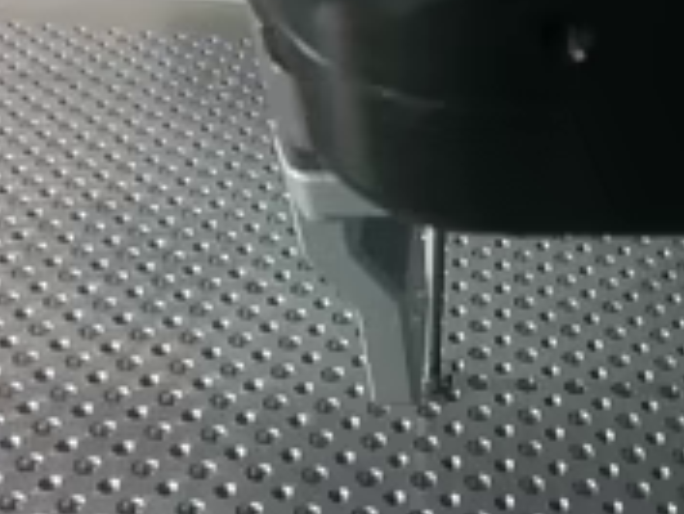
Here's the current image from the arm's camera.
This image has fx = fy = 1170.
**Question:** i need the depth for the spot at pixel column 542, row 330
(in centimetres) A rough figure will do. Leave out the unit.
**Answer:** 51

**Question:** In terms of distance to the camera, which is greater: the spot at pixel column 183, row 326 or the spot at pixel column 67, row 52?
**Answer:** spot at pixel column 67, row 52

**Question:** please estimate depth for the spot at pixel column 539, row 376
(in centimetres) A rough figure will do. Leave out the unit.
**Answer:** 48

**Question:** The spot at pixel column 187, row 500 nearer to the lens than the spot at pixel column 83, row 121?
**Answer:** yes

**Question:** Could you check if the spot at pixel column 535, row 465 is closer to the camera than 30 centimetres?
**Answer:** no

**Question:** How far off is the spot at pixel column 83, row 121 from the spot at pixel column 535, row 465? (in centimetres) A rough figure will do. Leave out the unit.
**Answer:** 35

